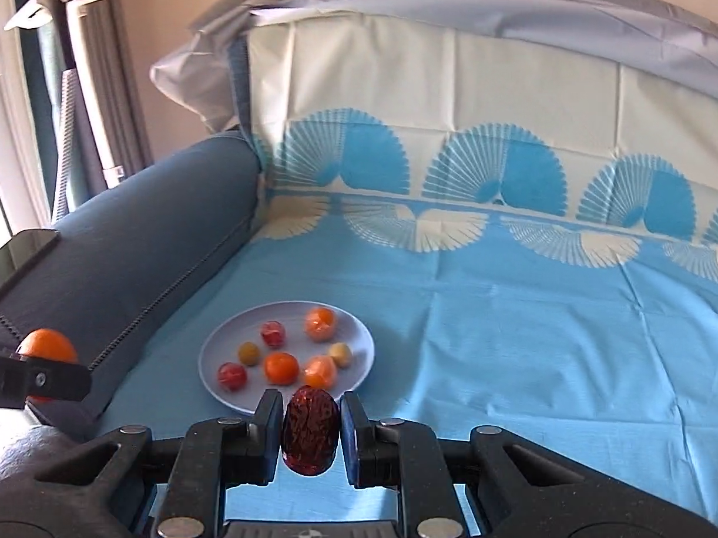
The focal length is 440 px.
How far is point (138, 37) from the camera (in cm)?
100.2
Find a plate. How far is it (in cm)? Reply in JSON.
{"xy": [242, 327], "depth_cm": 54.8}
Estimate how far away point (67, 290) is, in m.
0.443
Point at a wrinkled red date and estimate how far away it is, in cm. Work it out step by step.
Location: (314, 417)
Edges: (302, 474), (319, 388)
Apparent span = sqrt((319 - 302)^2 + (474 - 388)^2) = 88 px
True span: about 2.6 cm
Depth = focal length * true span / apparent span = 440 * 2.6 / 88 = 13.0 cm
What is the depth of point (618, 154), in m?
0.632
